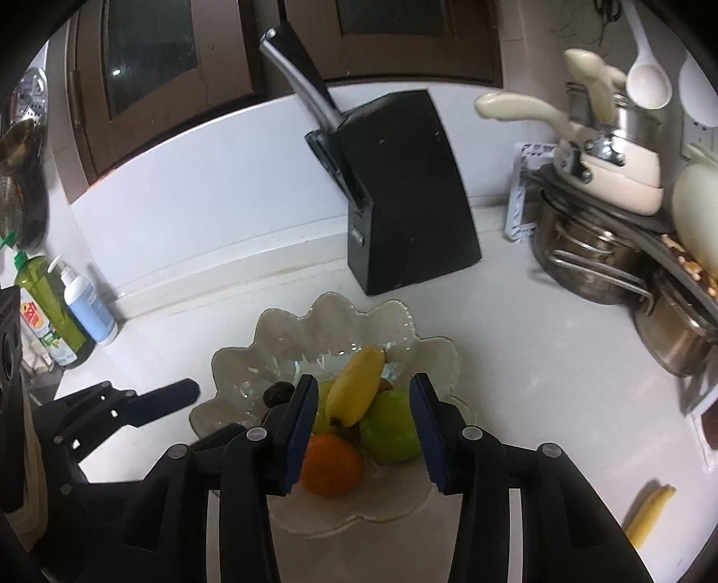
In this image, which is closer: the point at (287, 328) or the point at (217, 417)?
The point at (217, 417) is nearer.
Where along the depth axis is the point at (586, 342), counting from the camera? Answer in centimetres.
24.1 cm, roughly.
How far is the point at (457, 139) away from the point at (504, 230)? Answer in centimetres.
It's about 18.5 cm.
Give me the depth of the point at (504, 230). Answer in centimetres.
Estimated at 43.3 cm.
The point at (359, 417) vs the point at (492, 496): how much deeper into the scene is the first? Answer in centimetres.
10.3 cm, approximately.
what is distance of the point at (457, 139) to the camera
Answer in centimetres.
Depth: 33.5 cm.
